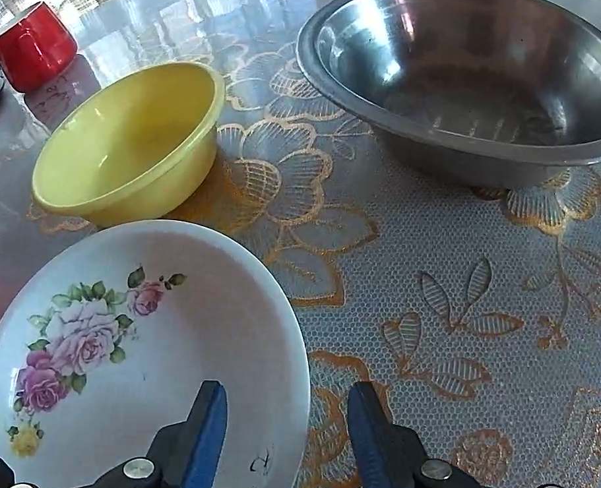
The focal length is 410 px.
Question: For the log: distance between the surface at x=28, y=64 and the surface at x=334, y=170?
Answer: Approx. 366 millimetres.

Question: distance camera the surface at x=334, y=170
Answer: Approx. 195 millimetres.

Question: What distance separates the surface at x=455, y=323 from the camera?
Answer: Approx. 141 millimetres.

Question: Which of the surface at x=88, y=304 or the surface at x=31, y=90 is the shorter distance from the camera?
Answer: The surface at x=88, y=304.

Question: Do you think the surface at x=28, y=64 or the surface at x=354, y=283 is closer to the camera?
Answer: The surface at x=354, y=283.

